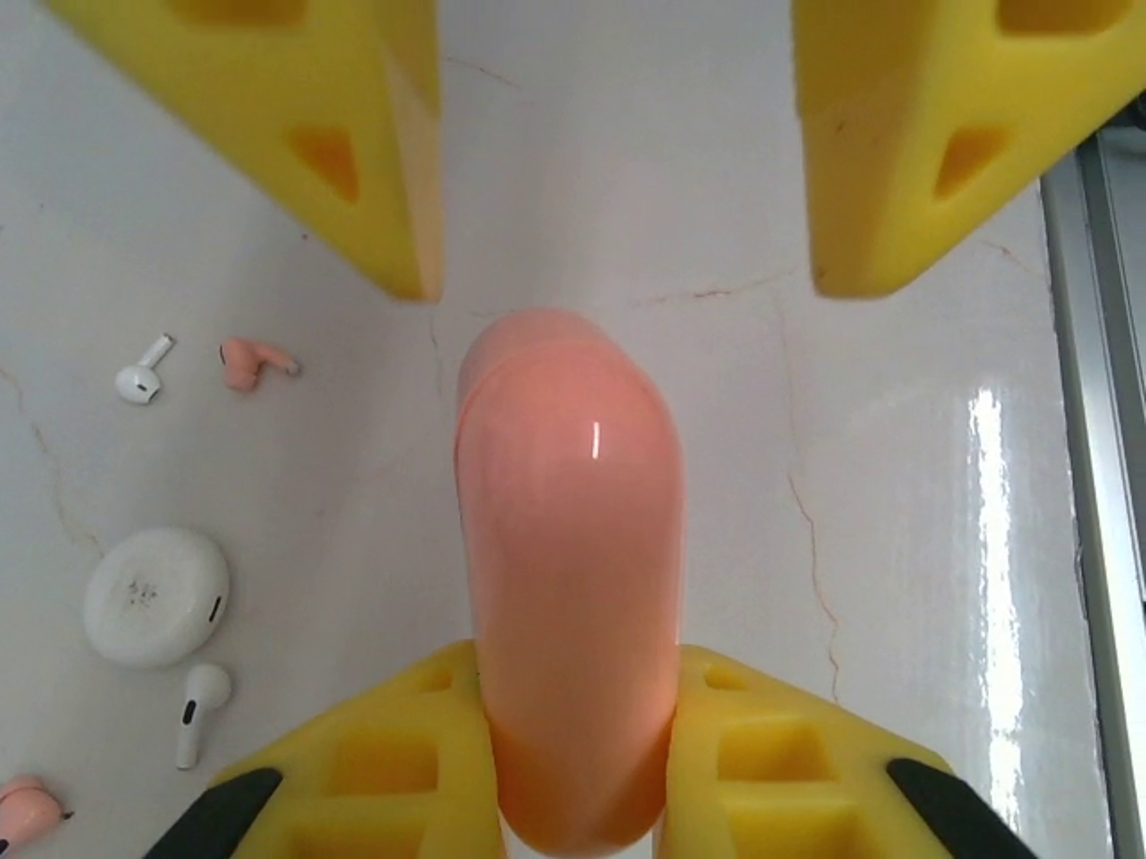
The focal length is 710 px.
Seen from the camera, the offset of the pink earbud at <244, 357> from the white disc at <162, 586> is 0 in to the right, 3 in up and 2 in forward.
In image terms, the vertical direction the pink earbud at <244, 357> must move to reach the white earbud at <208, 684> is down.
To sit at the horizontal centre of the frame, the white earbud at <208, 684> should move right.
